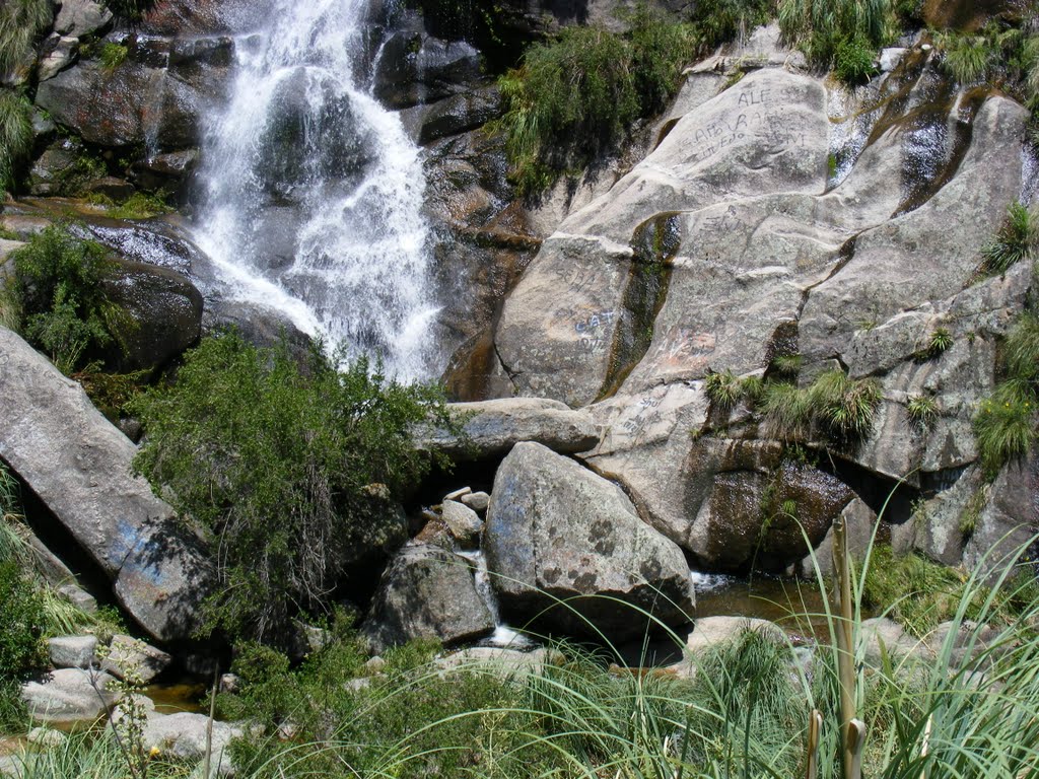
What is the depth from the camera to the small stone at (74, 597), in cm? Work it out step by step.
Edges: (60, 585), (96, 610)
Real span across the view ≈ 37.3 cm
Span in the image = √((96 - 60)² + (610 - 585)²) = 44 px
Focal length ≈ 910 px
Depth = focal length · real span / span in the image = 910 · 37.3 / 44 = 771.4 cm
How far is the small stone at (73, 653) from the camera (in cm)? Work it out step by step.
Edges: (47, 649), (98, 646)
Real span across the view ≈ 38.4 cm
Span in the image = √((98 - 47)² + (649 - 646)²) = 51 px
Depth = focal length · real span / span in the image = 910 · 38.4 / 51 = 685.2 cm
